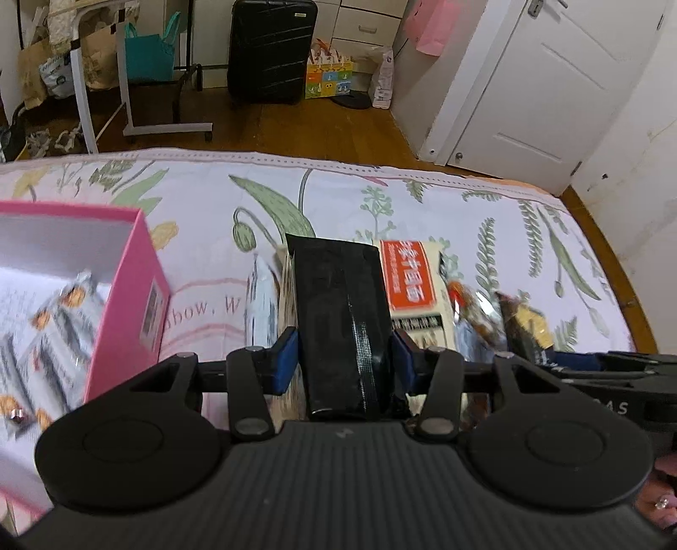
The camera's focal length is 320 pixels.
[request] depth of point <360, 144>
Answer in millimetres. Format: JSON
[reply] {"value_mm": 1315}
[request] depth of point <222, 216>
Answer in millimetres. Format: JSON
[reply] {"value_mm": 324}
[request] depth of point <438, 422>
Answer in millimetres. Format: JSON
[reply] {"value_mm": 61}
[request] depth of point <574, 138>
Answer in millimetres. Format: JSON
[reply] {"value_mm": 1210}
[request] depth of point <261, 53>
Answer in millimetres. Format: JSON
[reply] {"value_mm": 1125}
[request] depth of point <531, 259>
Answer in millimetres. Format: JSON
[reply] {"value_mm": 390}
